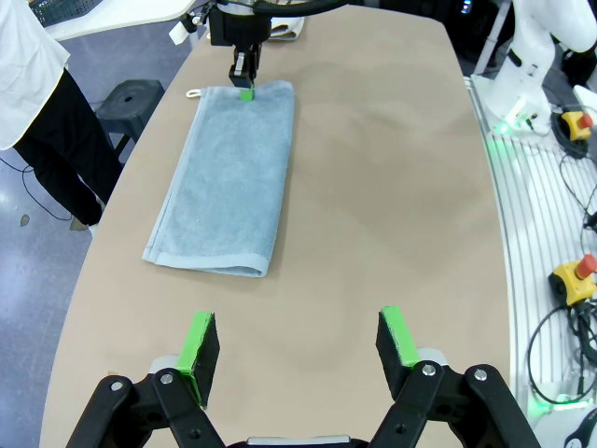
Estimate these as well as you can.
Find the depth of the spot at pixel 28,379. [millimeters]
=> 1096 mm
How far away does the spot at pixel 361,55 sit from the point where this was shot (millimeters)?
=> 644 mm
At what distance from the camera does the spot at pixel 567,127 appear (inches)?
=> 28.7 in
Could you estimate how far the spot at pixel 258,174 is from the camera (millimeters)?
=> 488 mm
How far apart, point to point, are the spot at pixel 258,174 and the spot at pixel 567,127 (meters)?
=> 0.901 m
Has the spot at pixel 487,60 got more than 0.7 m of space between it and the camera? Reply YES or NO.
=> YES
